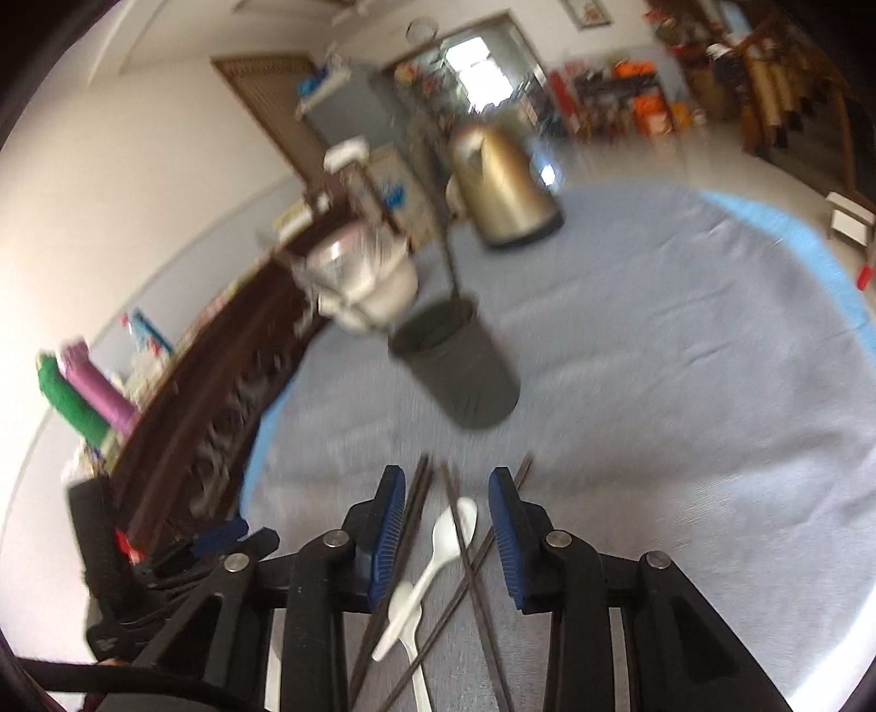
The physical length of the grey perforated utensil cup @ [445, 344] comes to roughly 5 inches.
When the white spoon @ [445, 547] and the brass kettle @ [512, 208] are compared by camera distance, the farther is the brass kettle.
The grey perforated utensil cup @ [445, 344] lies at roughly 9 inches from the camera.
